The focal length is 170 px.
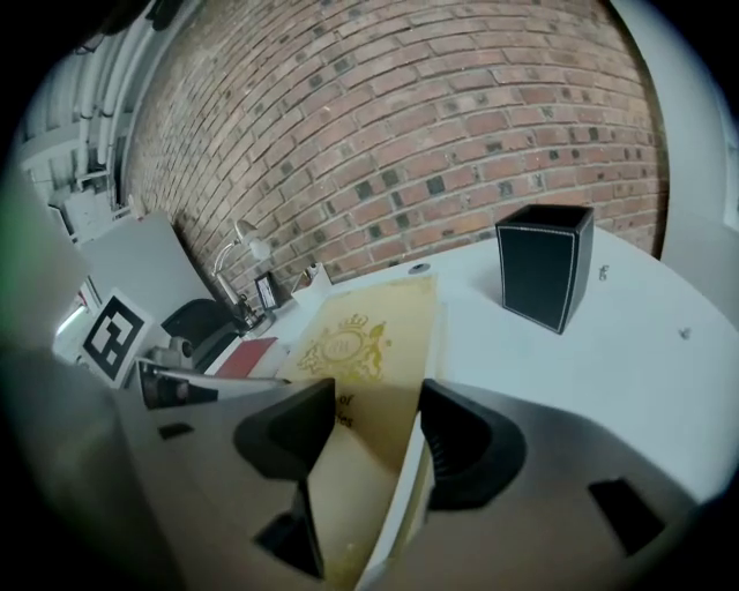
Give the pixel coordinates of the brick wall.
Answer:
(439,105)

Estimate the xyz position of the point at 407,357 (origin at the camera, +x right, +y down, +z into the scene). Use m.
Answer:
(0.019, 0.039, 0.103)

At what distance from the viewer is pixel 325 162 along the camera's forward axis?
395 mm

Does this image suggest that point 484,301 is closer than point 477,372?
No

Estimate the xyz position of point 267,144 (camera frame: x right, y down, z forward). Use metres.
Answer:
(-0.326, -0.449, 0.378)

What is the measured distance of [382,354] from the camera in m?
0.109

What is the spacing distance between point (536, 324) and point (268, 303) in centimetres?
81.4

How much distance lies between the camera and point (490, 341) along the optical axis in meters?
0.181

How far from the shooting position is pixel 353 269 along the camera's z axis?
560 millimetres

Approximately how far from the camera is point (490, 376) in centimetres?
14.9

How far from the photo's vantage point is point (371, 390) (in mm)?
98

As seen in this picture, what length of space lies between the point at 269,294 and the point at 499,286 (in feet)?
2.464

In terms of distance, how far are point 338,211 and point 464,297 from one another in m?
0.401

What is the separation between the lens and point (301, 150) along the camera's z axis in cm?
38.3

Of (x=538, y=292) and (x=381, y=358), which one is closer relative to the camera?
(x=381, y=358)

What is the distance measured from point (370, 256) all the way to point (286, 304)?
0.393 metres

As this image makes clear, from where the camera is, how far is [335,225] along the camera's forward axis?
1.611ft

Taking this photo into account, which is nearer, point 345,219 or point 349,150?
point 349,150
